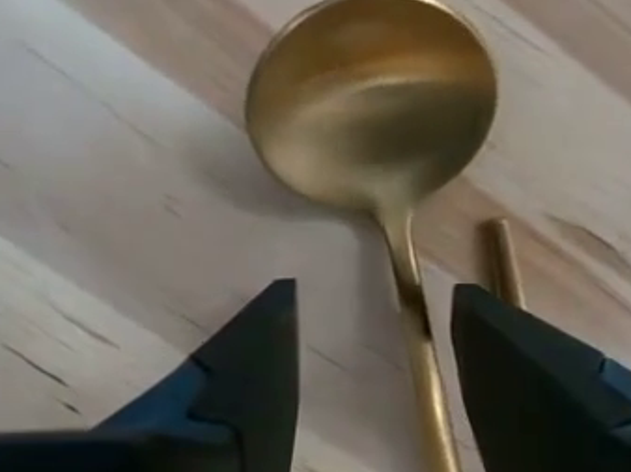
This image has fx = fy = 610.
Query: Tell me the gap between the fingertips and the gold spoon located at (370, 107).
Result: About 3.7cm
